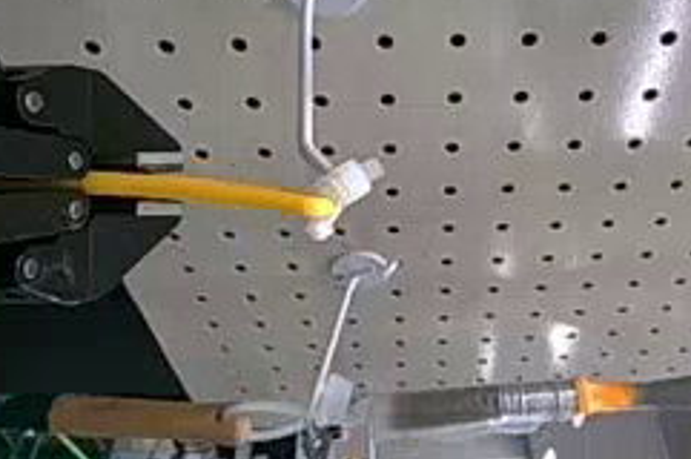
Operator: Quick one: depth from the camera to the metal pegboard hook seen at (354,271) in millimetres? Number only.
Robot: 350
